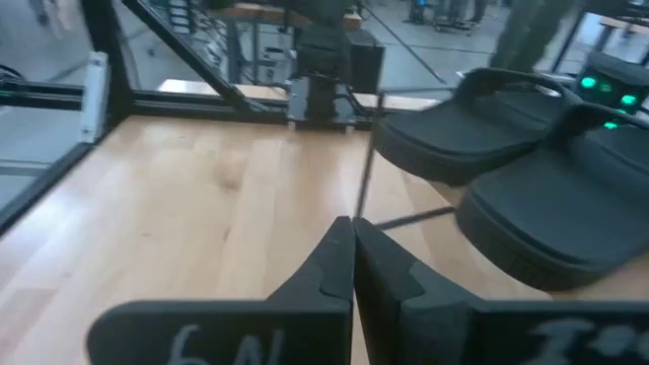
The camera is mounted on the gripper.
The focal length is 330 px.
Query: Work out how far point 528,160 is from point 253,278. [cm]
Result: 26.4 cm
Query: Need depth of point 500,88 from the camera. [cm]
Result: 29.7 cm
Query: How much distance separates the camera from point 544,236, in cm?
Result: 15.9 cm
Query: Say the depth of point 528,160. [cm]
Result: 22.6 cm
Query: Please report the distance between the lens and point 43,265. [cm]
Result: 32.1 cm
Query: What is the Euclidean distance between point 43,265 and point 544,236, in cm?
Result: 42.0 cm
Query: camera to point 402,199 distance pls
[cm]
Result: 46.7 cm
